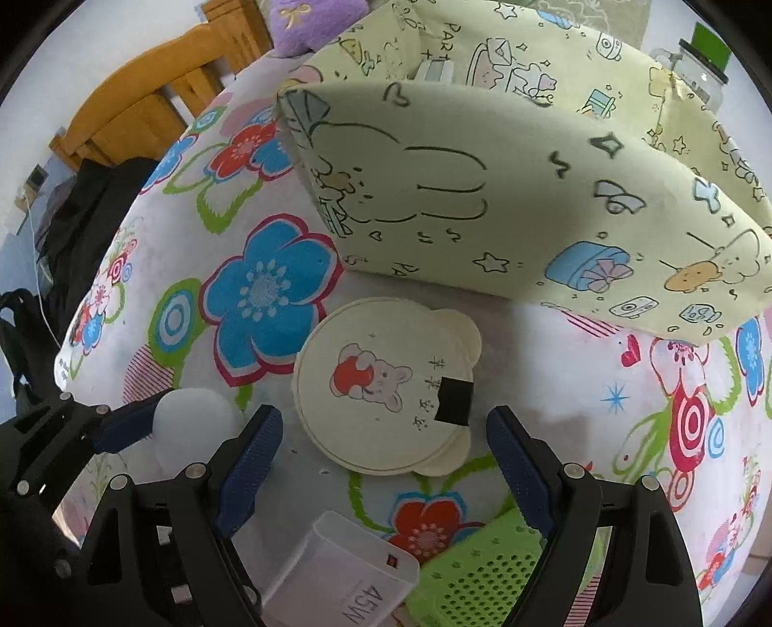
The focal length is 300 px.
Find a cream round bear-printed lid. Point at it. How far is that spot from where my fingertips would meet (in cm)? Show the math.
Where the fingertips would meet: at (386, 411), depth ≈ 12.9 cm
Cream round bear-printed lid: at (371, 369), depth ≈ 12.1 cm
Ahead = object depth − fingertip depth = 12.1 − 12.9 = -0.8 cm
Right of the fingertips ≈ -0.6 cm
Down from the fingertips ≈ -2.0 cm
Distance = √(ahead² + right² + down²) = √((-0.8)² + (-0.6)² + (-2.0)²) = 2.2 cm
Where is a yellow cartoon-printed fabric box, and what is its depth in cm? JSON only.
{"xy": [567, 177], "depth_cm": 5.1}
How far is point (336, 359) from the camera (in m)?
0.12
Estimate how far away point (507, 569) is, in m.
0.09
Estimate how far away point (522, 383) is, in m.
0.12
